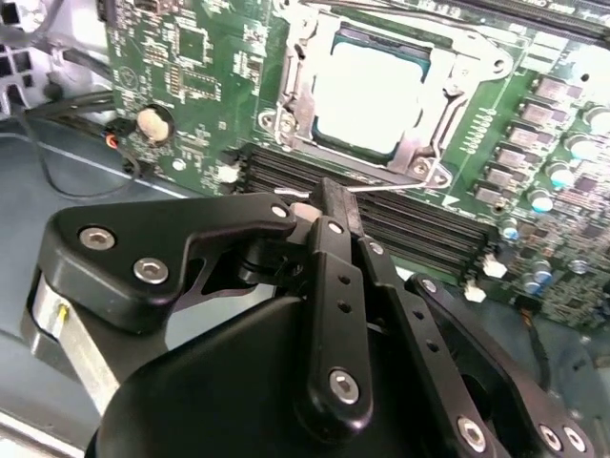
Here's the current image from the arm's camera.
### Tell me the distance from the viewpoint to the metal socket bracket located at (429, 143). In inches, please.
Approximately 6.9in.

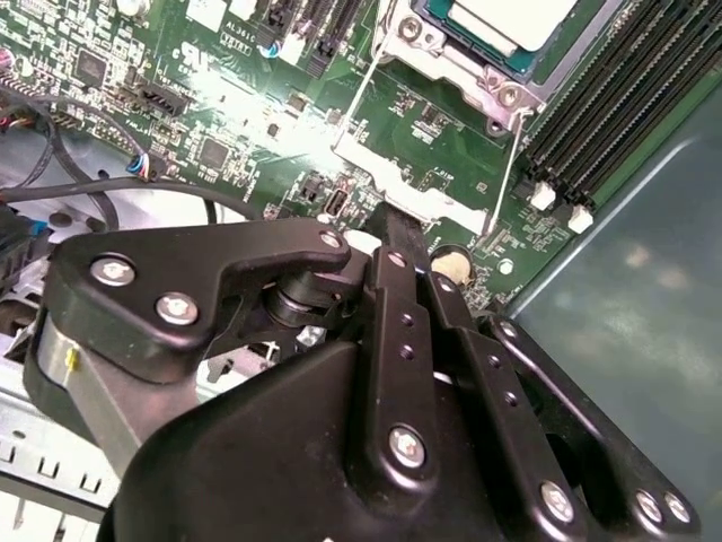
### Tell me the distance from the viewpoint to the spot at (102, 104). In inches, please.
Approximately 7.7in.

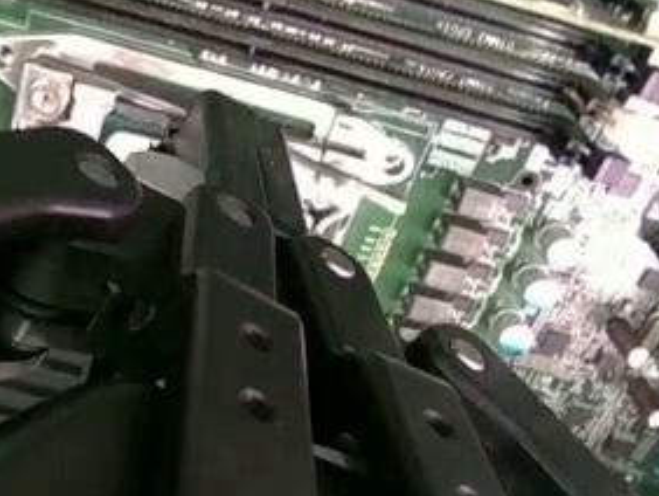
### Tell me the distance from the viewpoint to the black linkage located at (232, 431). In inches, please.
Approximately 3.2in.

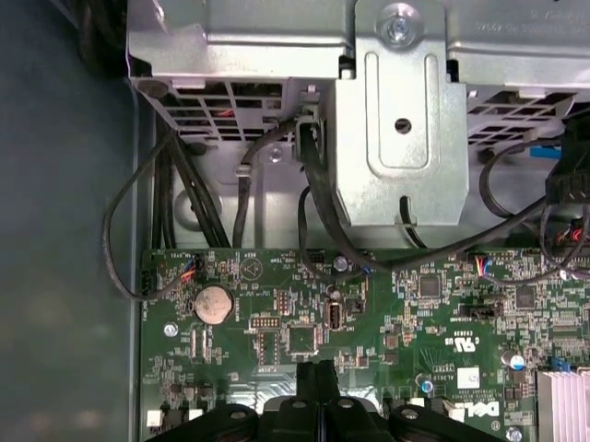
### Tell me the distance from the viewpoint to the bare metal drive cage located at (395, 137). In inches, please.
Approximately 5.1in.

